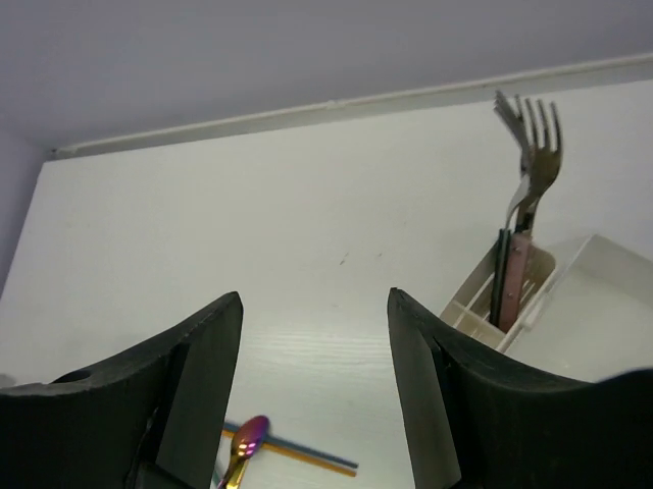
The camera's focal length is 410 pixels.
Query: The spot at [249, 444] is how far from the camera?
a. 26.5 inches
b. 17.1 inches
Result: b
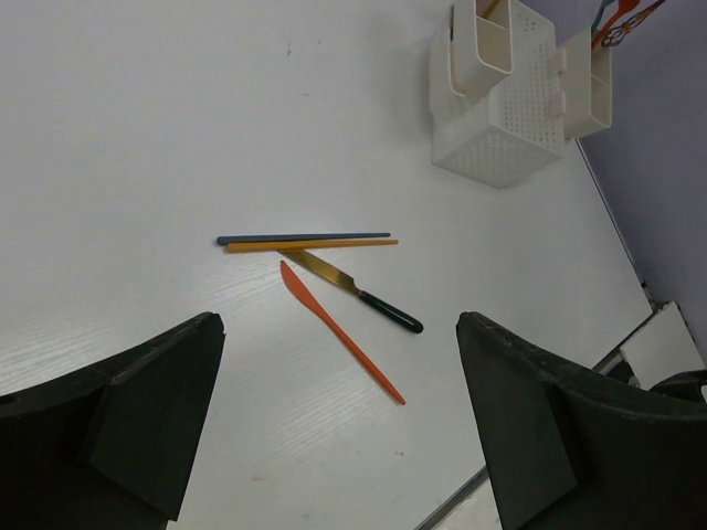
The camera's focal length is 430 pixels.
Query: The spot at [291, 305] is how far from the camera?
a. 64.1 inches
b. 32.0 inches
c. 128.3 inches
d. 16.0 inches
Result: d
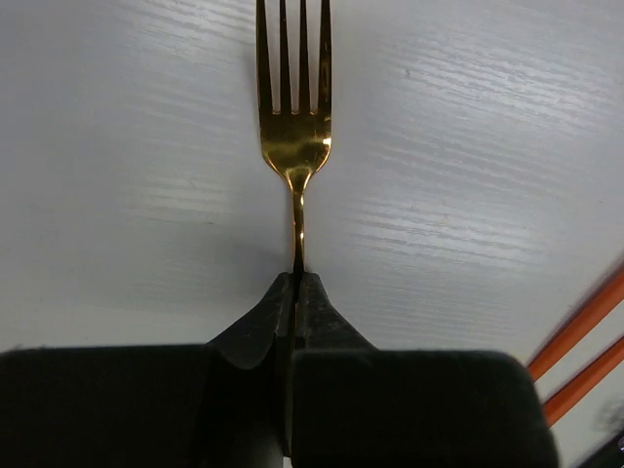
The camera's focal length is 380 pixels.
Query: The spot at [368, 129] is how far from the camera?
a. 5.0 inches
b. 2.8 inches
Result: a
